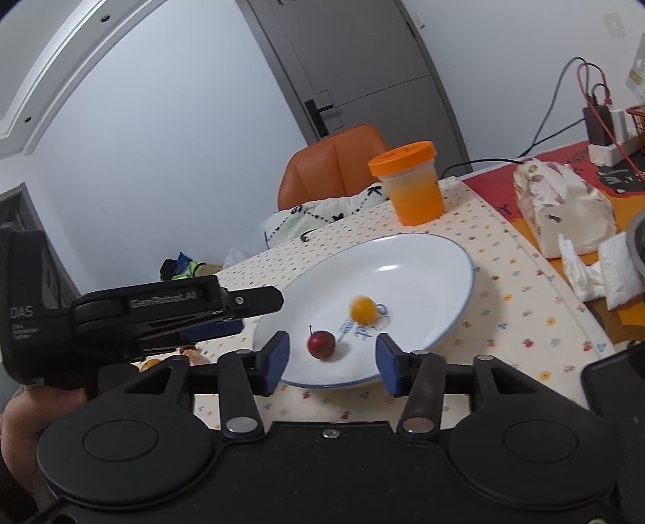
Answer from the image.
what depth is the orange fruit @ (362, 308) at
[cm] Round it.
26 cm
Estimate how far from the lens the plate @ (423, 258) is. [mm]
290 mm
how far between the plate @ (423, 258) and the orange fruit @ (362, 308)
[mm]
84 mm
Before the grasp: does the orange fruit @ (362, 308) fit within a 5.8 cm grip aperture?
yes
